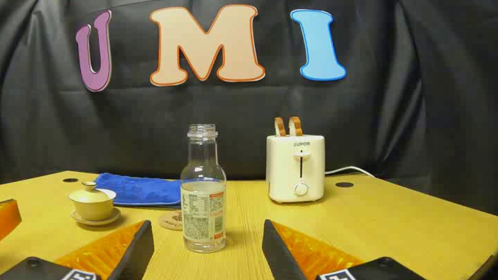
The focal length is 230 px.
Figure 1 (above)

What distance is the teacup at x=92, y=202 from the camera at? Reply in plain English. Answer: Looking through the camera, the teacup at x=92, y=202 is about 264 millimetres away.
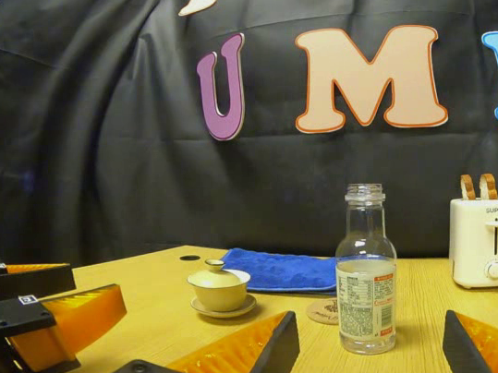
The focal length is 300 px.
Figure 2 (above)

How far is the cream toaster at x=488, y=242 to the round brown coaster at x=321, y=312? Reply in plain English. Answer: distance from the cream toaster at x=488, y=242 to the round brown coaster at x=321, y=312 is roughly 261 millimetres
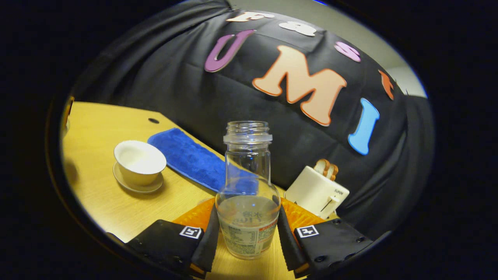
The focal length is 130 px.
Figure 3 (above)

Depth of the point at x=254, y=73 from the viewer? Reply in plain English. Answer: The depth of the point at x=254, y=73 is 436 millimetres.
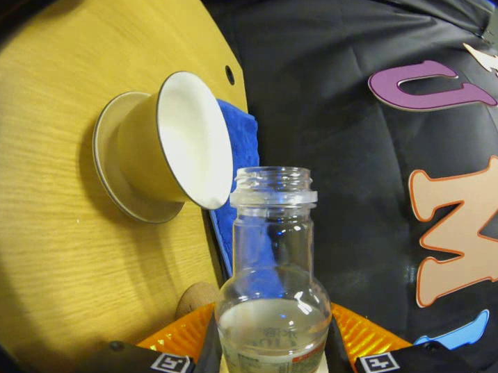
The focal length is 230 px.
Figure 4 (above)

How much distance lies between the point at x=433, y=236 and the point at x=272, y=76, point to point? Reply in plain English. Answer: The distance from the point at x=433, y=236 to the point at x=272, y=76 is 583 millimetres.
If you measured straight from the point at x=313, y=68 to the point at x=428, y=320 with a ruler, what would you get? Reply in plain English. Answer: In the real scene, the point at x=313, y=68 and the point at x=428, y=320 are separated by 750 millimetres, point to point.
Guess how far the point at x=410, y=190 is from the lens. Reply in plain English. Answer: The distance between the camera and the point at x=410, y=190 comes out to 365 millimetres.
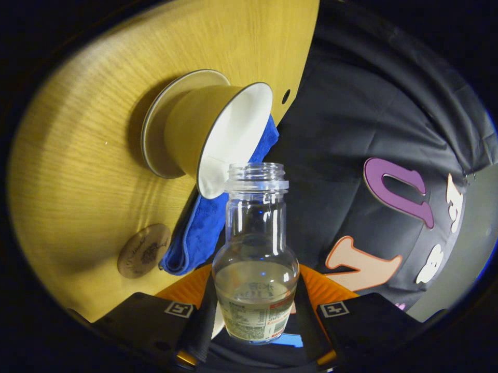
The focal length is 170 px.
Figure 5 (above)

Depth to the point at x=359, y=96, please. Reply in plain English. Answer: Relative to the camera, the point at x=359, y=96 sits at a depth of 414 millimetres.
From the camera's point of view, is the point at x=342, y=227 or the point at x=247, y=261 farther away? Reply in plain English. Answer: For the point at x=247, y=261 versus the point at x=342, y=227, the deeper object is the point at x=342, y=227.
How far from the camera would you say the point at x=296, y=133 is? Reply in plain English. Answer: The z-distance from the camera to the point at x=296, y=133 is 468 millimetres.
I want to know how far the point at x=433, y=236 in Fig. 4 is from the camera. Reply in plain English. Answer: The distance between the camera and the point at x=433, y=236 in Fig. 4 comes out to 326 millimetres.
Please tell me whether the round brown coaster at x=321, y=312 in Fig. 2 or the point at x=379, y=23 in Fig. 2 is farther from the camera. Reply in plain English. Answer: Depth comparison of the round brown coaster at x=321, y=312 in Fig. 2 and the point at x=379, y=23 in Fig. 2: the farther is the point at x=379, y=23 in Fig. 2.
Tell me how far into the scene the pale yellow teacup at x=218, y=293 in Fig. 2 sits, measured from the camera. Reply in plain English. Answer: In camera coordinates, the pale yellow teacup at x=218, y=293 in Fig. 2 has a depth of 339 millimetres.
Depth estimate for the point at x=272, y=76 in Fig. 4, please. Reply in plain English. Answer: From the look of it, the point at x=272, y=76 in Fig. 4 is 525 millimetres from the camera.
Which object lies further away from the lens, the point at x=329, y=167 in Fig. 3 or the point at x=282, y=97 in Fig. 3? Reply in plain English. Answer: Of the two, the point at x=329, y=167 in Fig. 3 and the point at x=282, y=97 in Fig. 3, the farther is the point at x=282, y=97 in Fig. 3.
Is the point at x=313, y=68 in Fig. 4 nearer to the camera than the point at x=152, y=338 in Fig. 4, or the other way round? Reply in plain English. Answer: Of the point at x=152, y=338 in Fig. 4 and the point at x=313, y=68 in Fig. 4, the one in front from the camera's view is the point at x=152, y=338 in Fig. 4.
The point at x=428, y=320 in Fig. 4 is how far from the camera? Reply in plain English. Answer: The z-distance from the camera to the point at x=428, y=320 in Fig. 4 is 283 millimetres.
